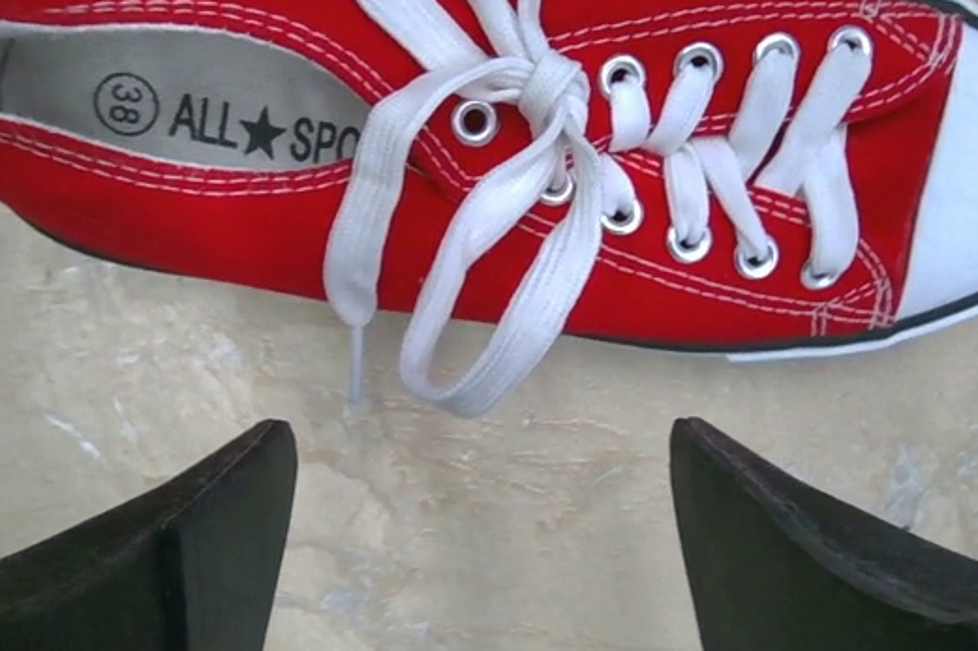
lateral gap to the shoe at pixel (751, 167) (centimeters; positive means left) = -5.8
